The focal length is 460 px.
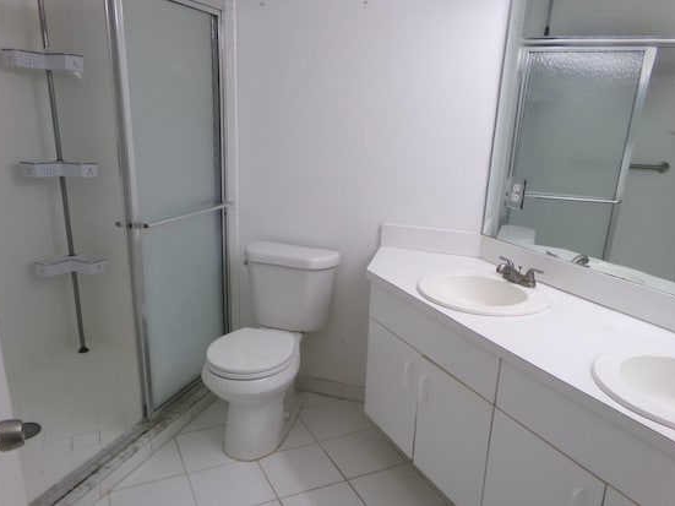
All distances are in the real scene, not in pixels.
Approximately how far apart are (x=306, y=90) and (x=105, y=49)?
822 millimetres

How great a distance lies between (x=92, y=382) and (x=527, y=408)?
202cm

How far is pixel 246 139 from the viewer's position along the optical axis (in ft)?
7.21

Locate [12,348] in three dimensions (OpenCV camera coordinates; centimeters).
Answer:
(-157, 46, 223)

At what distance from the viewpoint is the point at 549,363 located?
112 cm

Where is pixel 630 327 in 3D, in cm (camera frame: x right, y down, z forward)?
(87, 22, 136)

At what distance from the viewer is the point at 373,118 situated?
79.0 inches

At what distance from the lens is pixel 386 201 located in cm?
208

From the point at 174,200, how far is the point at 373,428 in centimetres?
137

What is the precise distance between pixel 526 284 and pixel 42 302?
7.62 feet

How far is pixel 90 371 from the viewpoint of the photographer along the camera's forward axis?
235cm

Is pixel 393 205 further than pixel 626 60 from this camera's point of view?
Yes

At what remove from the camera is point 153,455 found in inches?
74.9

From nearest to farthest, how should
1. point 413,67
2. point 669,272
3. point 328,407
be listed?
point 669,272 < point 413,67 < point 328,407

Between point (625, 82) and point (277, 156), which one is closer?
point (625, 82)

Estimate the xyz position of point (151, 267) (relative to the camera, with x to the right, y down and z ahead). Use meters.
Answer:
(-0.78, 0.06, 1.92)

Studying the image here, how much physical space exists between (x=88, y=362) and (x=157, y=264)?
2.94 feet

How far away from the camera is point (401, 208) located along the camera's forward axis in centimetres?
207

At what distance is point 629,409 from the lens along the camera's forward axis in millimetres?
941

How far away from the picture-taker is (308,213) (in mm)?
2205

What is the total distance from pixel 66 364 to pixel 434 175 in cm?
209

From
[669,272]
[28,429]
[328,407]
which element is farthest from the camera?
[328,407]
